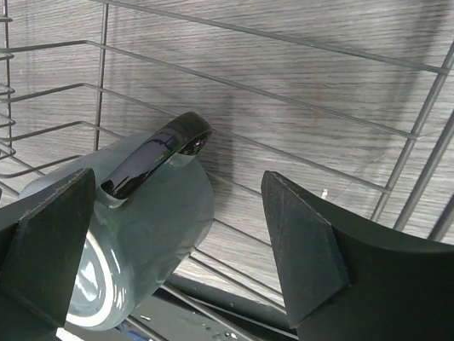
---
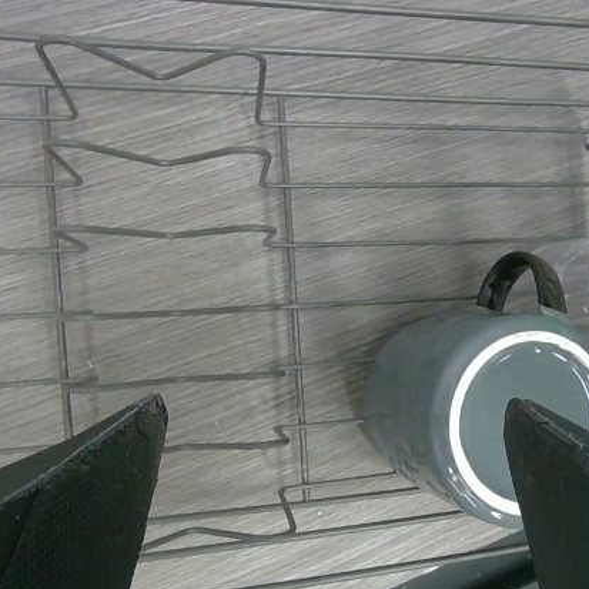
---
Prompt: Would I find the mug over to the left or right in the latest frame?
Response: Right

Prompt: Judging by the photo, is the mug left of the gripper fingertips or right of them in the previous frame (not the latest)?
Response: Left

